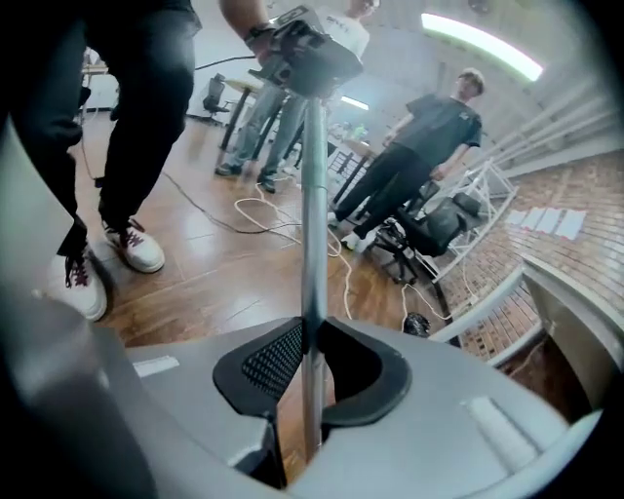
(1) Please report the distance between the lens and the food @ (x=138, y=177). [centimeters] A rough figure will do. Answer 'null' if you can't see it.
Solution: null
